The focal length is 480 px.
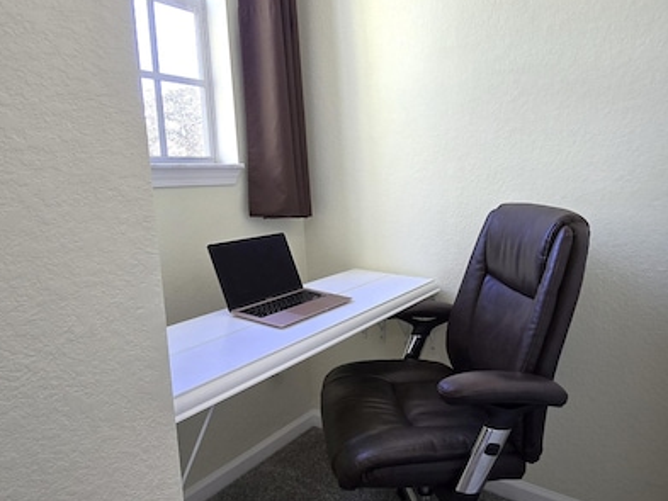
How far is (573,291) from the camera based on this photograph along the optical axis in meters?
1.09

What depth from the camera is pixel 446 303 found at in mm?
1706

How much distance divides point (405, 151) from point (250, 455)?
1419 millimetres

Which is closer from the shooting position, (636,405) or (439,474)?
(439,474)

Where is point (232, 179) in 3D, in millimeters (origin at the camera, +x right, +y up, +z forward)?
(-391, 282, 1935)

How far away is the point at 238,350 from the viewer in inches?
48.3

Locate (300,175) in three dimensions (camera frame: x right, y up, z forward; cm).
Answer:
(-13, 31, 198)

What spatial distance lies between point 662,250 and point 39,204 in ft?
4.99

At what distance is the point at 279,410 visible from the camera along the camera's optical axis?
87.2 inches

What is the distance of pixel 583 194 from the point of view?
1.45 metres

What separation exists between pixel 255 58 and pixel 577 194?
1283 mm

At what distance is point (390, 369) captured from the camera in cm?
161

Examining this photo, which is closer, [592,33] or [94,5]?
[94,5]

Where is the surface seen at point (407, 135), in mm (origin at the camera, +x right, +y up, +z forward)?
(289, 445, 1813)

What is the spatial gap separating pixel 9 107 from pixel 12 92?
19mm

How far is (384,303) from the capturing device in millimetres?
1562

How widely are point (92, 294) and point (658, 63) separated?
151cm

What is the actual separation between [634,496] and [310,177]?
5.57 feet

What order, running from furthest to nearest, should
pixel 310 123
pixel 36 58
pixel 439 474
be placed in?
pixel 310 123 > pixel 439 474 > pixel 36 58

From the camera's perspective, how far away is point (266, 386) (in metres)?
2.15

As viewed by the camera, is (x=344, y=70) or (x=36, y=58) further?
(x=344, y=70)

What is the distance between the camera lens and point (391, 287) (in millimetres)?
1723

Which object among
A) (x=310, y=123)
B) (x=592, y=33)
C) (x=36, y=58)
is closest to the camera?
(x=36, y=58)
